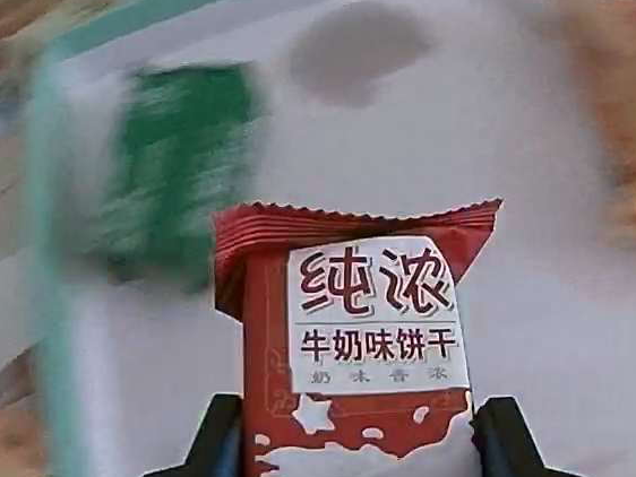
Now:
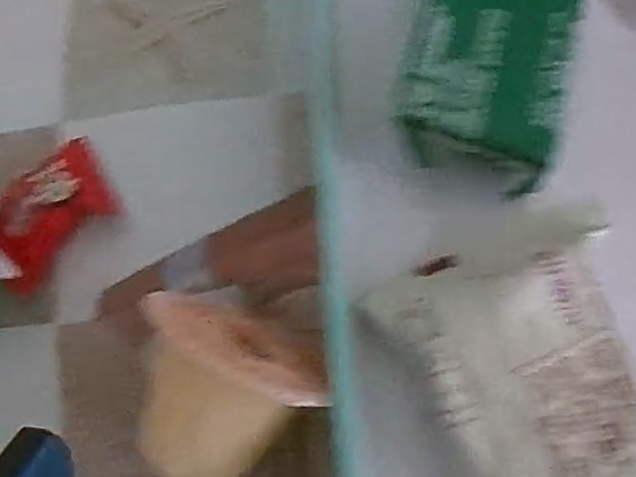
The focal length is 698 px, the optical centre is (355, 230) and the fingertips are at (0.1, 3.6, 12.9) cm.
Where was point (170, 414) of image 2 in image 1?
out of view
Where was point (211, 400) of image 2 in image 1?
out of view
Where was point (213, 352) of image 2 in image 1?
out of view
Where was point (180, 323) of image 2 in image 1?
out of view
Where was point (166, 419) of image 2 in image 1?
out of view
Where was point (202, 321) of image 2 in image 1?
out of view
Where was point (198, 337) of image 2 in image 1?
out of view
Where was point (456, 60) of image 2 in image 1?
[131, 192]
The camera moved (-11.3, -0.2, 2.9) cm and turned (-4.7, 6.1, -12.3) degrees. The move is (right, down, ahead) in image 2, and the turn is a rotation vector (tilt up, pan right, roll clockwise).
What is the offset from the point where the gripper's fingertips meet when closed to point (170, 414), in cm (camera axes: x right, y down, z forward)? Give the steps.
In image 1: out of view, so can't triangulate
Estimated depth ≈ 14.6 cm
Right of the camera ≈ -4.1 cm
Down from the camera ≈ 4.0 cm
Offset = (right, down, depth) − fingertips = (-4.1, 4.0, 14.6) − (0.1, 3.6, 12.9) = (-4.2, 0.4, 1.7) cm
Would the fingertips close on that exact spot? no
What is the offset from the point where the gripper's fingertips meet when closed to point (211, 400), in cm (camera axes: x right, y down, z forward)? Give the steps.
In image 1: out of view, so can't triangulate
Estimated depth ≈ 14.2 cm
Right of the camera ≈ -3.0 cm
Down from the camera ≈ 3.6 cm
Offset = (right, down, depth) − fingertips = (-3.0, 3.6, 14.2) − (0.1, 3.6, 12.9) = (-3.1, 0.0, 1.3) cm
Would the fingertips close on that exact spot? maybe
